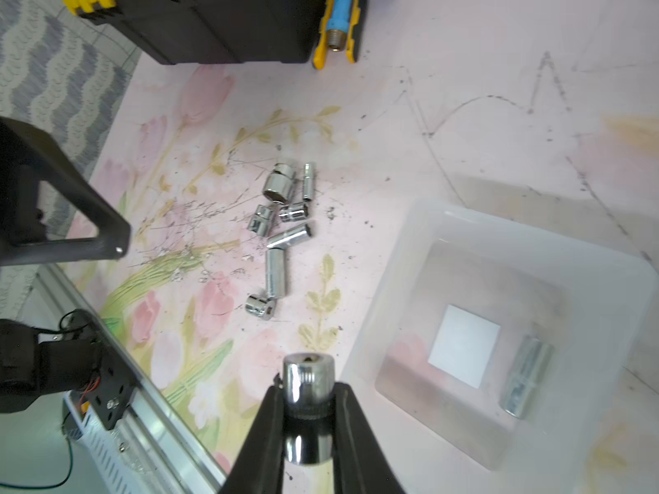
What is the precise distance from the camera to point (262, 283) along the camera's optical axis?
0.993ft

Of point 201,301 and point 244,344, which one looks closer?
point 244,344

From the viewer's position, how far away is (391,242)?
0.256 m

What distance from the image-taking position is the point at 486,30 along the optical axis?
25.8cm

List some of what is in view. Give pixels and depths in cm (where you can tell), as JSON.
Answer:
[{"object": "chrome socket", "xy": [309, 380], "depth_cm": 8.3}, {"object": "box", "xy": [470, 222]}]

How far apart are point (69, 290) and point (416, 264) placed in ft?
1.898

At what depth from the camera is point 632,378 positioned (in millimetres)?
185

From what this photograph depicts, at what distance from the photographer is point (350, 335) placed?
0.254 m

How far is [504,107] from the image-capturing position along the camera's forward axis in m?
0.240

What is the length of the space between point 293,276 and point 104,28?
0.611 meters

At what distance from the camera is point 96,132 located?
1.727ft

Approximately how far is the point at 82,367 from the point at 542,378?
0.502 metres

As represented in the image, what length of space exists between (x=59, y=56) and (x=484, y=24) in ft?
2.165

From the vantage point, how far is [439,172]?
25.0 cm

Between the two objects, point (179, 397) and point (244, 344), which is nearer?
point (244, 344)

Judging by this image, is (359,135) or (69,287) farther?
(69,287)

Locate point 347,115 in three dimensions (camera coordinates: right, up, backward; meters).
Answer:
(0.018, 0.132, -0.299)

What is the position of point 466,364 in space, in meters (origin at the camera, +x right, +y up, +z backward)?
(0.099, -0.081, -0.215)
